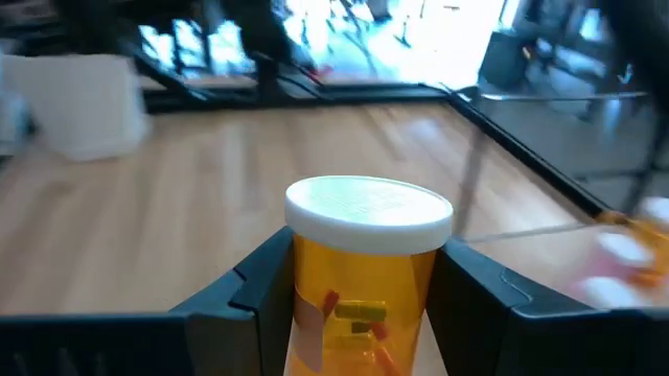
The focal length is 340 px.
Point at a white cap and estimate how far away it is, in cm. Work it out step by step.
Position in the image: (363, 214)
Endpoints: (285, 206), (450, 223)
Size in pixels = sqrt((450 - 285)^2 + (223 - 206)^2) = 166 px
Actual size ≈ 4.0 cm
Depth = focal length * actual size / size in pixels = 340 * 4.0 / 166 = 8.2 cm
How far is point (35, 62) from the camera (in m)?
0.374
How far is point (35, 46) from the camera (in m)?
0.386
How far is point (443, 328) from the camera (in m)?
0.087
